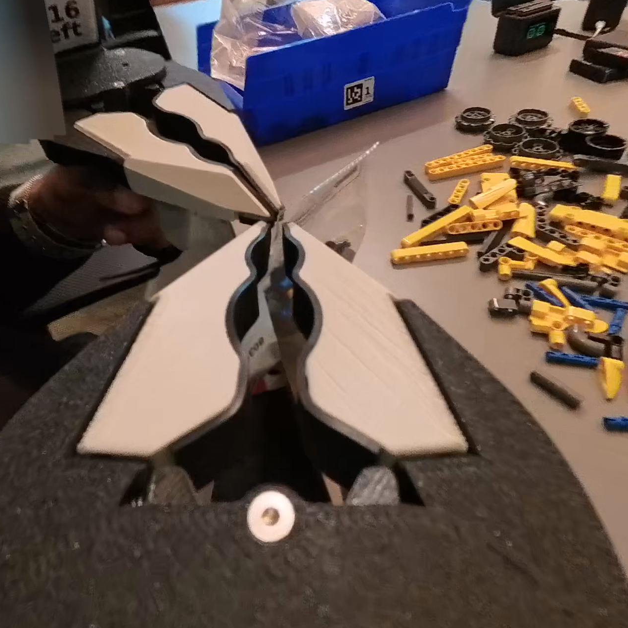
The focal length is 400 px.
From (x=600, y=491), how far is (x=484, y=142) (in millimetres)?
326

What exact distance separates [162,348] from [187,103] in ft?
0.492

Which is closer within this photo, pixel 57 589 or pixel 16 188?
pixel 57 589

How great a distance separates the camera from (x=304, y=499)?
202 millimetres

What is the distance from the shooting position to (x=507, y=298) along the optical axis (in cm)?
26.5

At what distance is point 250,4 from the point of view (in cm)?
49.2

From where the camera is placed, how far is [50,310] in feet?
1.182

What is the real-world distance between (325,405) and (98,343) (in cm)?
4.9

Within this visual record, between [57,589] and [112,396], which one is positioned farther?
[112,396]

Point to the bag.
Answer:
(336, 196)

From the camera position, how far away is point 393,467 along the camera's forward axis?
6.8 centimetres

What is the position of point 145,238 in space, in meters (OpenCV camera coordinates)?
(-0.102, -0.047, 0.230)

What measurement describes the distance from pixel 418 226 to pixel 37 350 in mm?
299

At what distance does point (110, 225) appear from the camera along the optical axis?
22.6cm

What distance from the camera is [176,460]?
0.066 m

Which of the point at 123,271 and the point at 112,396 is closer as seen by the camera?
the point at 112,396

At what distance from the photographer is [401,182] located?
370 millimetres

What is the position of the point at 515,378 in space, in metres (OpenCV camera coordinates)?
(0.108, 0.032, 0.233)
